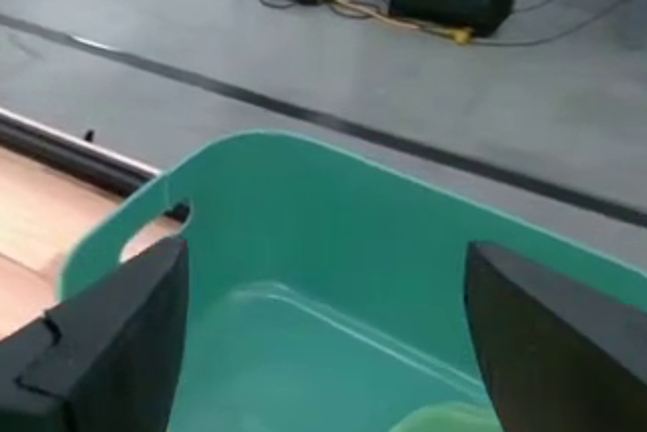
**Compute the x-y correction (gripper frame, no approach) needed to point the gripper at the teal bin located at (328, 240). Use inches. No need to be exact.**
1 right; 6 down

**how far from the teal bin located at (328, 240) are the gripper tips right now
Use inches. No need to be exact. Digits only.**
12

